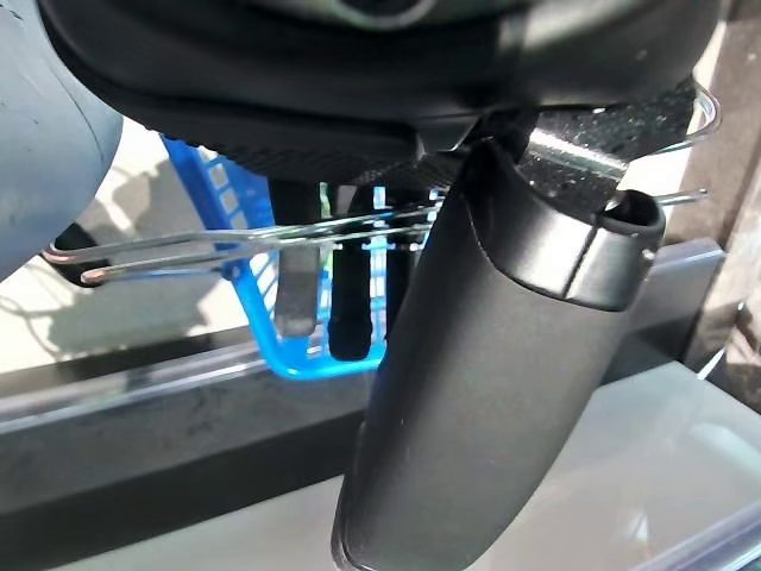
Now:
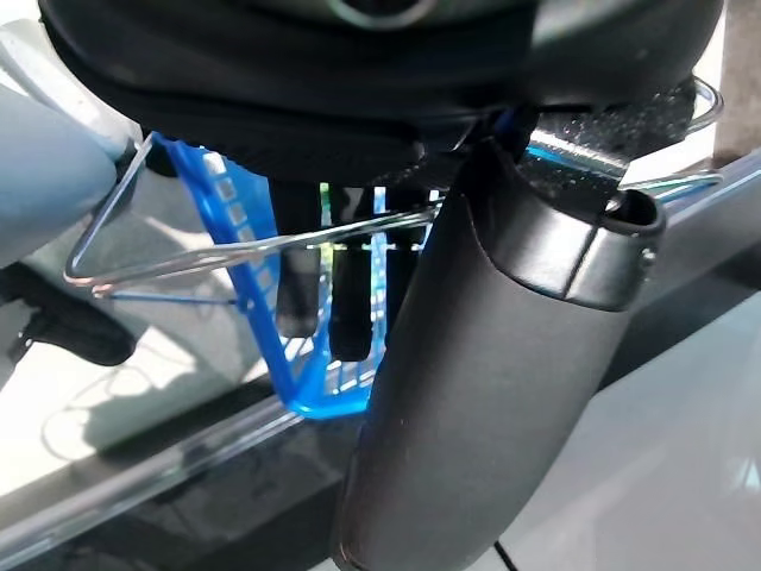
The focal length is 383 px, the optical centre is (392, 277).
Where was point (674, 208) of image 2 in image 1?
hidden
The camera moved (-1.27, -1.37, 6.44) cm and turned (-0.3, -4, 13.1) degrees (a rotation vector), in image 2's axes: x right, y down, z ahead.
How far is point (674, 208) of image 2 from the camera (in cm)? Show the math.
Same point in image 1: hidden, so can't triangulate
Depth by eye ≈ 61.5 cm
